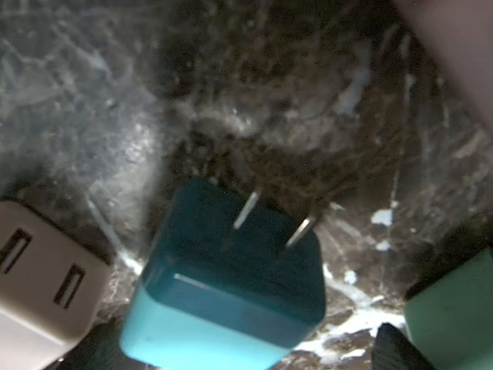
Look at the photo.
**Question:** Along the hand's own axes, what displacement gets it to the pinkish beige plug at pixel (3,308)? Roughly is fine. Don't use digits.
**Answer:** Six centimetres to the left; one centimetre up; one centimetre back

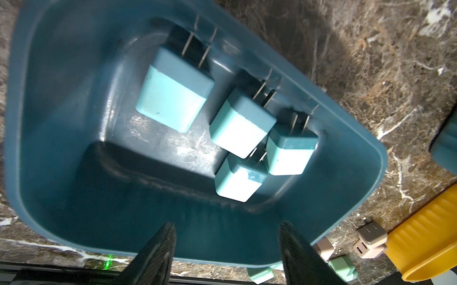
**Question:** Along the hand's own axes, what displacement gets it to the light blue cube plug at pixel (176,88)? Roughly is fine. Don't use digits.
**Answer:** Three centimetres to the left; seven centimetres up; five centimetres forward

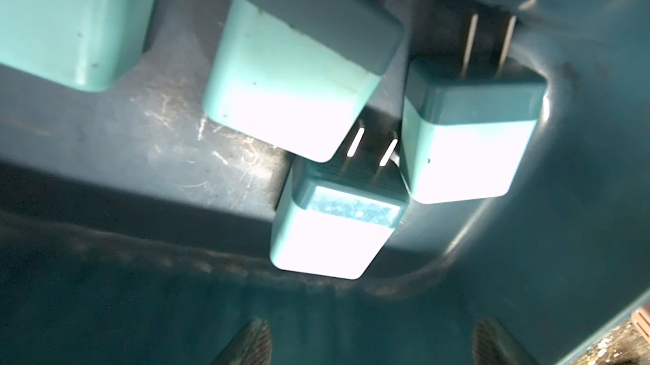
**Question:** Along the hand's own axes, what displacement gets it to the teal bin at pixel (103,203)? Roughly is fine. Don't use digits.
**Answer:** Ten centimetres to the left; two centimetres up; four centimetres forward

